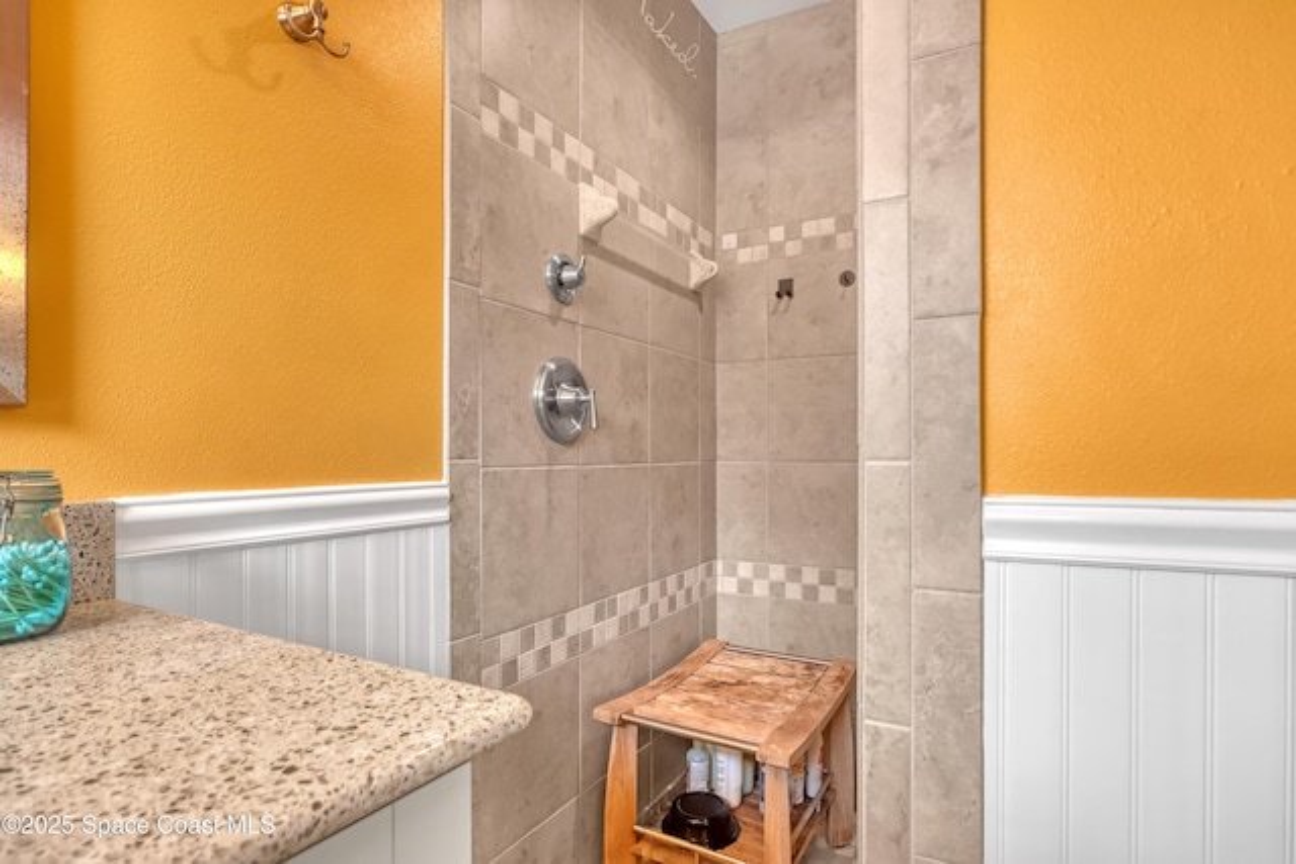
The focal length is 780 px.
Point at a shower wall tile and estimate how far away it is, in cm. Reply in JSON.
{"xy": [946, 185], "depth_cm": 102.5}
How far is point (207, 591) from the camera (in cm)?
91.9
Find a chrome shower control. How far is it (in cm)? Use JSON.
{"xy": [563, 401], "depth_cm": 145.1}
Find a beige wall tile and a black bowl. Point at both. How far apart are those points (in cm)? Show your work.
Beige wall tile: at (946, 454), depth: about 102.5 cm
Black bowl: at (701, 820), depth: about 145.7 cm
Gap in the image plane: about 75.9 cm
Depth gap = 145.7 - 102.5 = 43.2 cm
Straight-line distance = sqrt(gap in the image plane^2 + depth gap^2) = sqrt(75.9^2 + 43.2^2) = 87.3 cm
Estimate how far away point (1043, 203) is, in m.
0.986
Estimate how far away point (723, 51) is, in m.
2.102
